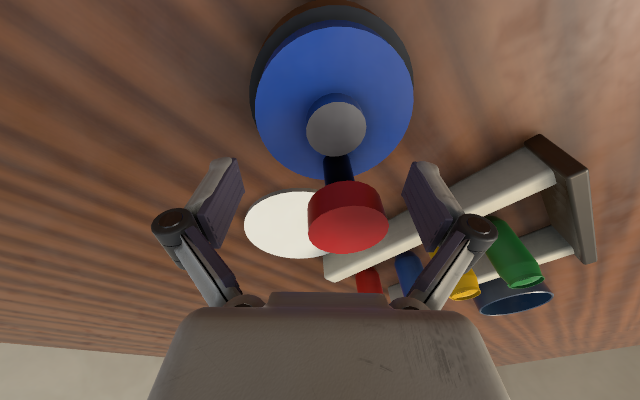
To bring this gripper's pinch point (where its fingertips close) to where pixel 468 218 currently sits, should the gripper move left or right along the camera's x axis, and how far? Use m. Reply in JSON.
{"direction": "right", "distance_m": 0.059}

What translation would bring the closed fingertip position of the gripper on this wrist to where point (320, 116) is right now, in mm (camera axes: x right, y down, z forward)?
(-2, -33, -5)

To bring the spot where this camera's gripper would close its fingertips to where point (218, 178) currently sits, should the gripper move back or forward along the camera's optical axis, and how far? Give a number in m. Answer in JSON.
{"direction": "back", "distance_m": 0.024}

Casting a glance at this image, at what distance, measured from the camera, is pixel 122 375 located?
1766 mm

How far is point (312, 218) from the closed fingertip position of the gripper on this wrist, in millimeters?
29

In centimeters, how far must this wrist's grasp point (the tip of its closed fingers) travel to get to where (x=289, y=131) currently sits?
4.0

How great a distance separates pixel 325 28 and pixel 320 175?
0.09 metres

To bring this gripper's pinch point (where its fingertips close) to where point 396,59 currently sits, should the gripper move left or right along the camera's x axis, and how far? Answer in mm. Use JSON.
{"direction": "right", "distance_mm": 38}

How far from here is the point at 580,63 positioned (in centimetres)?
17.3

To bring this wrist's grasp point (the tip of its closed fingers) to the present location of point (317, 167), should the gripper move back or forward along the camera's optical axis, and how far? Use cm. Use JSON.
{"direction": "forward", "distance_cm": 3.6}

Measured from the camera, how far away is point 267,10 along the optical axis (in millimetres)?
140

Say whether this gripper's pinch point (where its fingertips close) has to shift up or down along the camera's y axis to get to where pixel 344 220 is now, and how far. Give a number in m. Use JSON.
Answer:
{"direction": "down", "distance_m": 0.025}

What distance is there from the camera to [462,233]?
0.09m

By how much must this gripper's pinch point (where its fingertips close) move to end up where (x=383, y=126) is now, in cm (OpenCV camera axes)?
(3.9, -3.4, 1.5)

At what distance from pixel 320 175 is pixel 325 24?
9.3cm

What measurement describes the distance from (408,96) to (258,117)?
9.1 cm

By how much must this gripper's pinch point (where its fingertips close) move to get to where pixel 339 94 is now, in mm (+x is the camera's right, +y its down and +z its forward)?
(9, -46, -4)

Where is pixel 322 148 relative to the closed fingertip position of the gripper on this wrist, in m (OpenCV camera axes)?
(-0.001, -0.019, 0.010)

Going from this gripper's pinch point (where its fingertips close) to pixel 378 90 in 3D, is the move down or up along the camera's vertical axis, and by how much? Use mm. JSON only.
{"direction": "up", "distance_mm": 49}

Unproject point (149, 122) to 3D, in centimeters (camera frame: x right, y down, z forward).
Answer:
(-13.8, -6.3, 18.7)
